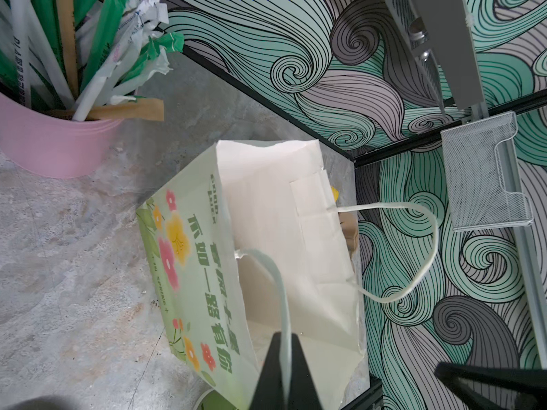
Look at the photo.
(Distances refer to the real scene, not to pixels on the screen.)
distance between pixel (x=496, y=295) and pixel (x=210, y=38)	896 millimetres
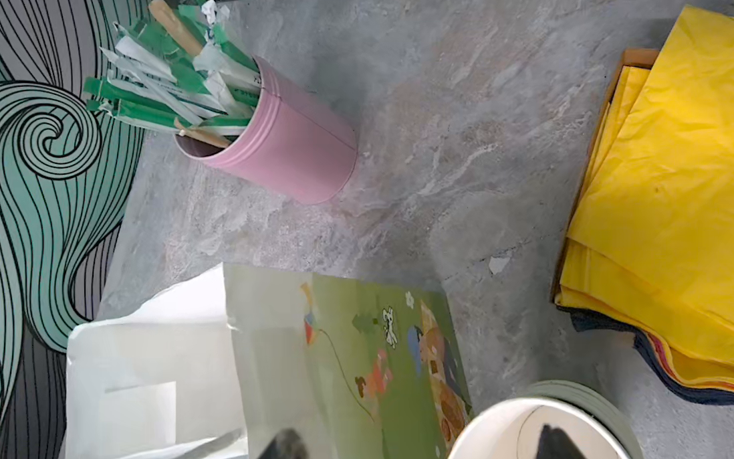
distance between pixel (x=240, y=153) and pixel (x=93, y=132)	420 millimetres
